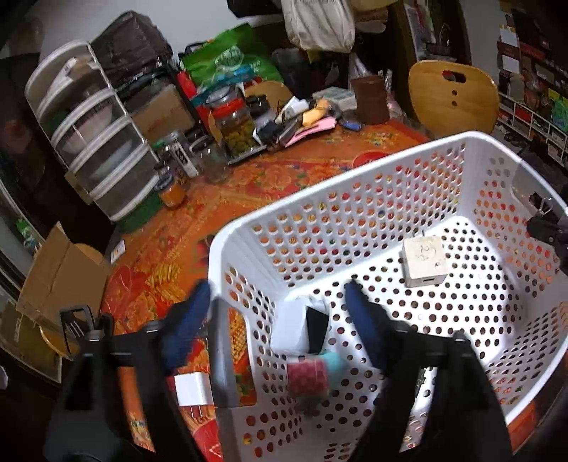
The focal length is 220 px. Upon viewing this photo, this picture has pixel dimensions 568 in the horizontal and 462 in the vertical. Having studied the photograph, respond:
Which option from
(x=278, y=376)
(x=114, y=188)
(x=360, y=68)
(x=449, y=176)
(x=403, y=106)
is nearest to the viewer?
(x=278, y=376)

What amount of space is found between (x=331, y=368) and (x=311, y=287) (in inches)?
3.80

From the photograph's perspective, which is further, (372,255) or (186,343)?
(372,255)

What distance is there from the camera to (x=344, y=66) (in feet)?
2.21

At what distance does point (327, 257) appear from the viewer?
22.5 centimetres

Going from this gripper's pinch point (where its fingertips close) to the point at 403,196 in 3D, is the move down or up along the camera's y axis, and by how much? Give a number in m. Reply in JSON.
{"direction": "up", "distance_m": 0.061}

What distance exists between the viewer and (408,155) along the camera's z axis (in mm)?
164

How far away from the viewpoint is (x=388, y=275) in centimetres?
21.4

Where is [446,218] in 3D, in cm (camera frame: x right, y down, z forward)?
(21.8, -0.5, 21.9)

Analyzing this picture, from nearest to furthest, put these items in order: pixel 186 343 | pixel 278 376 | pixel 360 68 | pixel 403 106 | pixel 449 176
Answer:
pixel 186 343
pixel 278 376
pixel 449 176
pixel 360 68
pixel 403 106

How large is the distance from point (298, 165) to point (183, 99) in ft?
2.35

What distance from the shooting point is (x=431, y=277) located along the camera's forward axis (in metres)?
0.17

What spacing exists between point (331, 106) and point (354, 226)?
0.48 m

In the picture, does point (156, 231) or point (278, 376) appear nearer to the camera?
point (278, 376)

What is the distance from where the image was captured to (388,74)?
64.3cm

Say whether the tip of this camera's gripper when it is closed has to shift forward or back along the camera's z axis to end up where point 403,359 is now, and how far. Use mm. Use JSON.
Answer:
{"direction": "back", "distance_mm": 78}

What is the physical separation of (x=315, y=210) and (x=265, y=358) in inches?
5.17

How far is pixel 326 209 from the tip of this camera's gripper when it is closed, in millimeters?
85

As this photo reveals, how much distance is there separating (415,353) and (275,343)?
148 mm

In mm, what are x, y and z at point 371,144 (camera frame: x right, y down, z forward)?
(202, -167, 413)

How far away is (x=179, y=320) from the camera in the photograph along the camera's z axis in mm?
77

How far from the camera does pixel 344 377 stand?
0.16m

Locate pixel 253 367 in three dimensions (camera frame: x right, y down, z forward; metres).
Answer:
(-0.017, 0.102, 0.129)

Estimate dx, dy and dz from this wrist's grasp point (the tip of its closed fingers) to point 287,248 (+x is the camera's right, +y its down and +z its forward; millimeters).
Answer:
(10, -11, 75)

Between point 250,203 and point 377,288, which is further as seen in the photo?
point 250,203

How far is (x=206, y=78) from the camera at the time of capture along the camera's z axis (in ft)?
2.69

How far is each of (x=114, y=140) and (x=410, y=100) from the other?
3.730 ft
